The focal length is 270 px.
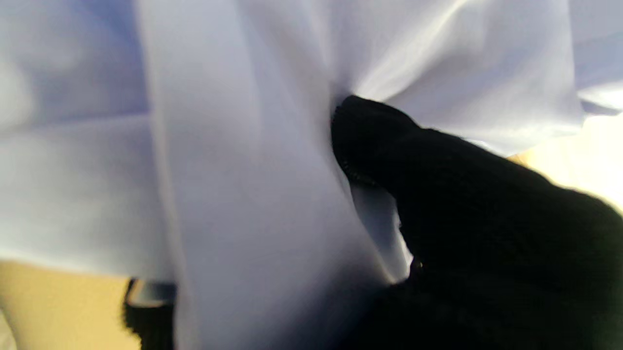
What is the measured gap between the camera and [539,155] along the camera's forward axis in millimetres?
424

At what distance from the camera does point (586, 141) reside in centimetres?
46.2

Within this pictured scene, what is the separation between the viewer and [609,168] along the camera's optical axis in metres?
0.483

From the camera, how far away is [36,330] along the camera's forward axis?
0.232 meters

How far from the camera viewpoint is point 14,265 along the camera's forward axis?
0.225 metres

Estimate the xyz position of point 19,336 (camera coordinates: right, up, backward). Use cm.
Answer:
(-26.1, -14.3, -22.8)

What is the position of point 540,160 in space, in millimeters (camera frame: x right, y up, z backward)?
(367, 23, -426)

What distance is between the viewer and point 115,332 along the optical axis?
9.84 inches

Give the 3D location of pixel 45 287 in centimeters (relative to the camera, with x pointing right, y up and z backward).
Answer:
(-24.0, -10.0, -23.3)

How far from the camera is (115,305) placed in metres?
0.249

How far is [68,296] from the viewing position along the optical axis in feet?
0.782

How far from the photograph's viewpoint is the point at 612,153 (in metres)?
0.484
